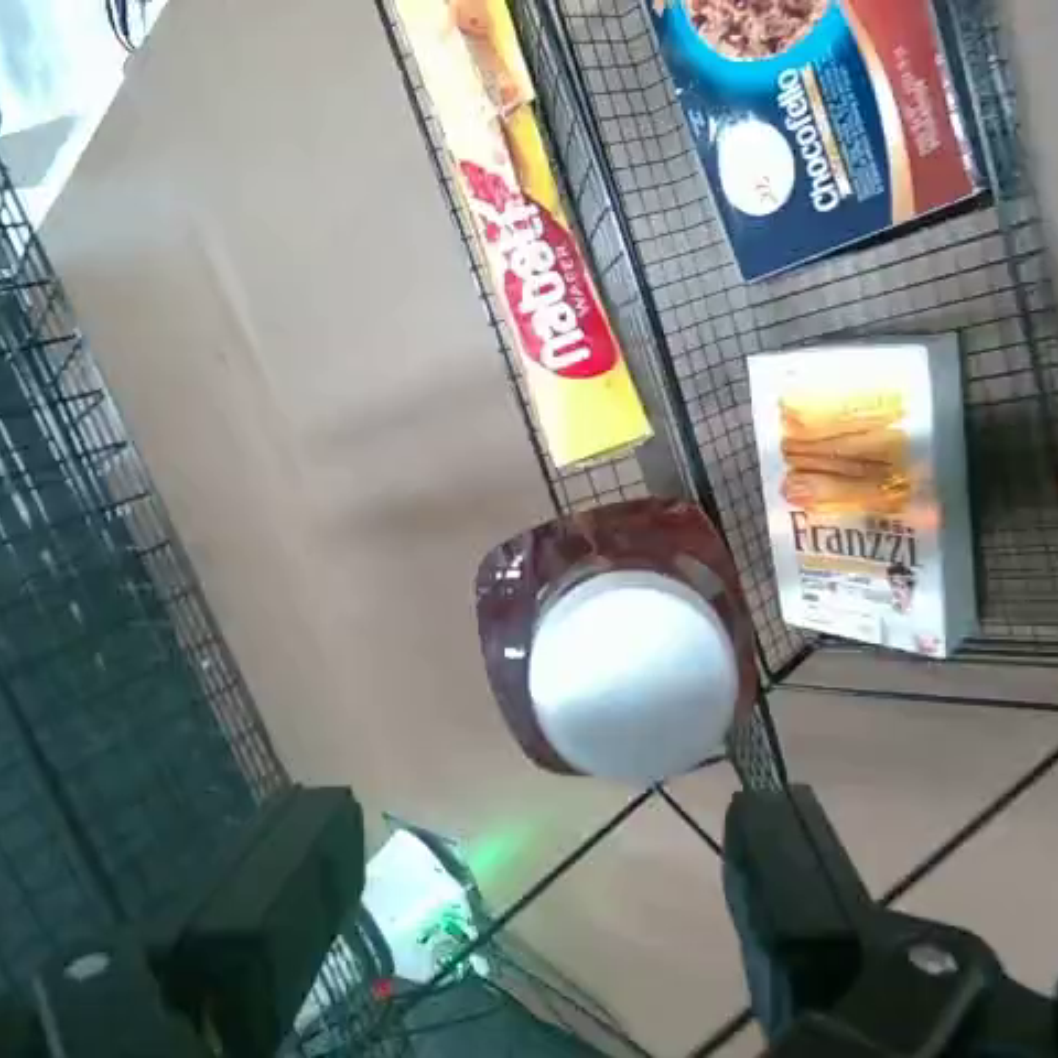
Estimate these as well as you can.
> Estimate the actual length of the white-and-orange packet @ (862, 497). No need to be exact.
around 16 centimetres
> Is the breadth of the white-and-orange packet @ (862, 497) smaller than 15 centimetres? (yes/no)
yes
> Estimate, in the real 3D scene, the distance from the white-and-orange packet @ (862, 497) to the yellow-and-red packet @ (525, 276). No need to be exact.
around 22 centimetres
